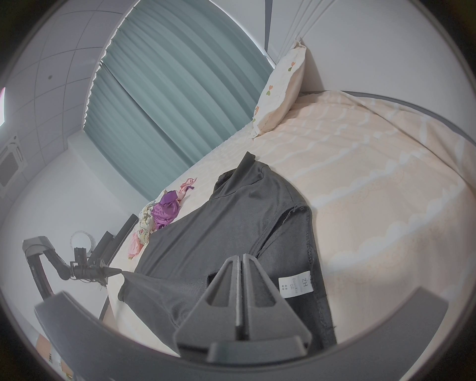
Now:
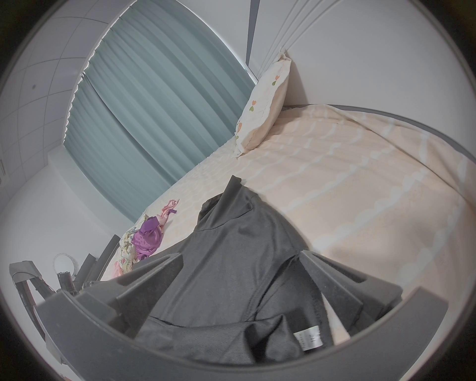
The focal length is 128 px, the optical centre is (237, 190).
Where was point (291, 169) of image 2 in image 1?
[300, 146]
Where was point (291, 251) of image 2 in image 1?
[291, 204]
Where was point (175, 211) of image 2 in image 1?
[193, 187]
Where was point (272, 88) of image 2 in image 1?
[287, 74]
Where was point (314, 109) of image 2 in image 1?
[328, 95]
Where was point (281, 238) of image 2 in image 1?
[284, 196]
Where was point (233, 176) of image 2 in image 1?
[247, 152]
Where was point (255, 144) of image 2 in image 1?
[271, 127]
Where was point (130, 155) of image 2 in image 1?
[150, 139]
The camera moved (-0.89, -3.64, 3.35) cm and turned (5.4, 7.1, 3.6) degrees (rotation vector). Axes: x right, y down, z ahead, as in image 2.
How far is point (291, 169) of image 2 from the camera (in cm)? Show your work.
Same point in image 1: (300, 146)
Lens distortion: too large to triangulate
Depth ≈ 25.7 cm
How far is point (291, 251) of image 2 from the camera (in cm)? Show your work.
Same point in image 1: (291, 204)
Lens distortion: too large to triangulate
Depth ≈ 12.3 cm
